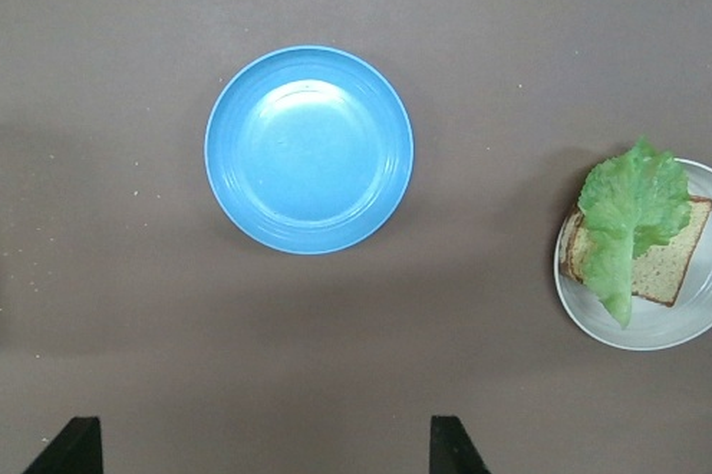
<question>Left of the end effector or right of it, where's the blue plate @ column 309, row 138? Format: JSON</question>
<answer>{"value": "right"}</answer>
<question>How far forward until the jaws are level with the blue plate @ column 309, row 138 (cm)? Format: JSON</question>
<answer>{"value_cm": 39.0}</answer>
